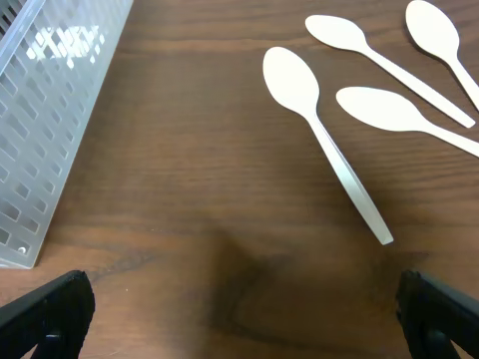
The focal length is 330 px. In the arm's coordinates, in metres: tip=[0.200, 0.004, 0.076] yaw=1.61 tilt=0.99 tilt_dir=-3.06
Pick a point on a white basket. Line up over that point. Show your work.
White basket: pixel (18, 53)
Going straight down, the gripper lands at: (249, 333)
Offset right in the image ≈ -0.122 m
Offset up in the image ≈ 0.131 m
Image right, in the arm's axes = (cos(yaw), sin(yaw)) = (cos(1.61), sin(1.61)) = (-0.039, 0.999)
Image up, in the arm's axes = (-sin(yaw), cos(yaw)) = (-0.999, -0.039)
Move = offset right · image right + offset up · image up = -0.122 · (-0.039, 0.999) + 0.131 · (-0.999, -0.039) = (-0.126, -0.127) m
New position = tip + move = (0.200, 0.004) + (-0.126, -0.127) = (0.074, -0.123) m
Distance to move = √((-0.126)² + (-0.127)²) = 0.179 m
Already lined up (within 0.02 m)? 0.179 ≥ 0.02, so no
